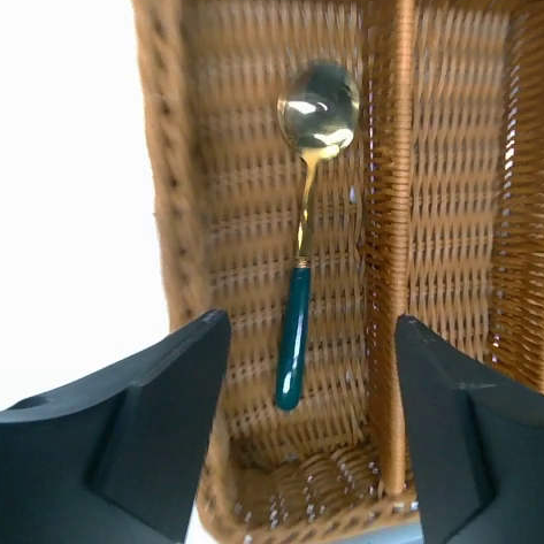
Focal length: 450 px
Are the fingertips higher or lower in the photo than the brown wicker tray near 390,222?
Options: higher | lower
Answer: lower
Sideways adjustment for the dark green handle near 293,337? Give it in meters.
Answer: Left by 0.012 m.
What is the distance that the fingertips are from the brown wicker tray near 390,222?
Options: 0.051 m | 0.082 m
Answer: 0.082 m
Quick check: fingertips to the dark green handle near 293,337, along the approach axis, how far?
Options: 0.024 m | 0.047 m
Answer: 0.047 m
